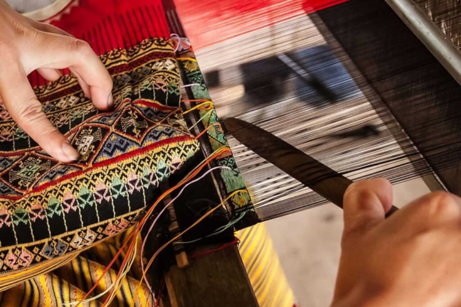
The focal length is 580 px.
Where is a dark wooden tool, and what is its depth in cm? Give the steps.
Pixel: (292, 161)
Opposite edges: (224, 120), (387, 216)
Size in the image = sqrt((387 - 224)^2 + (216 - 120)^2) = 189 px
Real size ≈ 19.0 cm
Distance from the camera = focal length * real size / size in the image = 580 * 19.0 / 189 = 58.3 cm
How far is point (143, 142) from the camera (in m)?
0.605
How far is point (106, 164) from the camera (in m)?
0.595
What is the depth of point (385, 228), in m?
0.401
